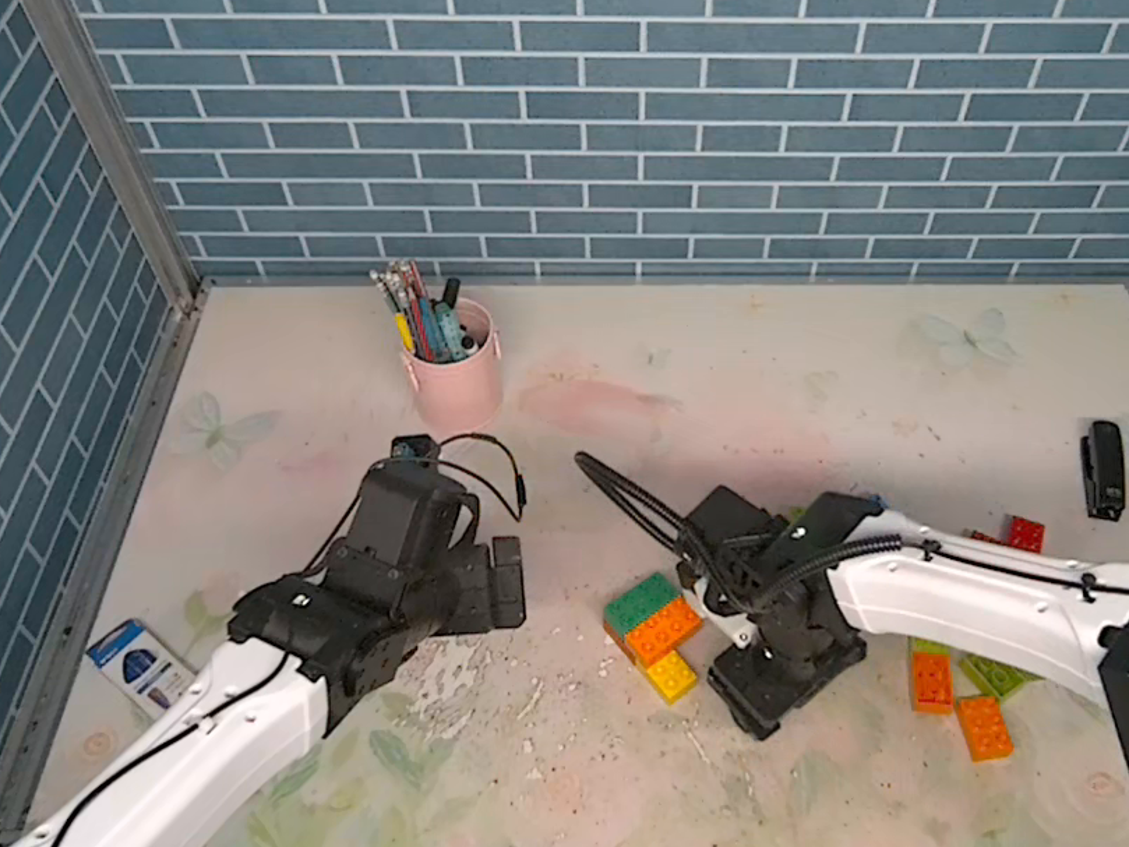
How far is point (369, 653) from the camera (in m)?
0.585
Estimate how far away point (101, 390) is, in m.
1.102
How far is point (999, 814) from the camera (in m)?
0.854
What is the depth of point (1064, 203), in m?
1.190
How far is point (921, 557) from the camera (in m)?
0.596
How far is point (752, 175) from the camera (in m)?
1.150
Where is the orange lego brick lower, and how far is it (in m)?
(932, 683), 0.908 m
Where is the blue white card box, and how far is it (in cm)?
(110, 645), 92.3 cm
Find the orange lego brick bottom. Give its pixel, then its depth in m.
(987, 734), 0.873 m
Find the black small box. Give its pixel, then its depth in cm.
(1097, 456), 104.4 cm
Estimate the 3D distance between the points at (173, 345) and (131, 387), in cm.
8.5
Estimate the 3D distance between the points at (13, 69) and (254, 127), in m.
0.226
